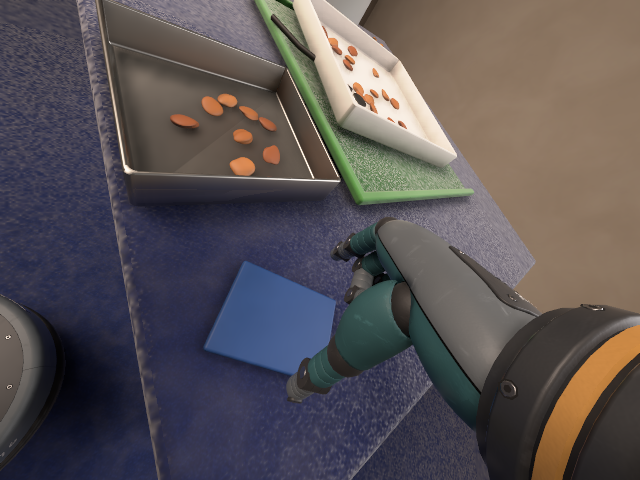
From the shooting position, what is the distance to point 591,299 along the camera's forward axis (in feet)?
4.560

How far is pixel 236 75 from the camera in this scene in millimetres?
367

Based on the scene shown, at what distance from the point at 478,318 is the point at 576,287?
2096mm

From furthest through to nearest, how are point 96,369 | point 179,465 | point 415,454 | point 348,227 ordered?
point 415,454 → point 96,369 → point 348,227 → point 179,465

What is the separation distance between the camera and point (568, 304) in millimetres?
1470

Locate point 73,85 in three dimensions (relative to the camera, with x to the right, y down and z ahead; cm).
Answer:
(-106.4, -66.7, 98.0)

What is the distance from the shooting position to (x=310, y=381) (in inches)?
5.12

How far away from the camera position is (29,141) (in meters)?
0.812

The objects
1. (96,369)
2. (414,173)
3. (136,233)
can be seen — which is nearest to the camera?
(136,233)

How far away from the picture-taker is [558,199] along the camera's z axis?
4.702 feet

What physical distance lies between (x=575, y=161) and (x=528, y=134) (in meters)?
0.305

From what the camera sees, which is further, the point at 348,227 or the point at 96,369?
the point at 96,369

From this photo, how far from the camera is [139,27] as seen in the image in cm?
27.6

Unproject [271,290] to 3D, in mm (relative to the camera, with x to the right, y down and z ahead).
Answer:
(-51, 53, 240)

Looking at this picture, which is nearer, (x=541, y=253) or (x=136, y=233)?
(x=136, y=233)

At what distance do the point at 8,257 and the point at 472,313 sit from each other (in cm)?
112.6

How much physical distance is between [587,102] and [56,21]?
2780 mm

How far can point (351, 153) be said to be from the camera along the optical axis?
0.435 meters

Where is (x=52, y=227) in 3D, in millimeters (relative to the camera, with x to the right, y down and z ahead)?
(-874, -41, 742)

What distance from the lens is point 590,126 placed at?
1293mm

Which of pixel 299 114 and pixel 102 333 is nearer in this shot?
pixel 299 114

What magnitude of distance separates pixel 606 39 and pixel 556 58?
185mm

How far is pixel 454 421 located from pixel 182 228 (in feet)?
5.479
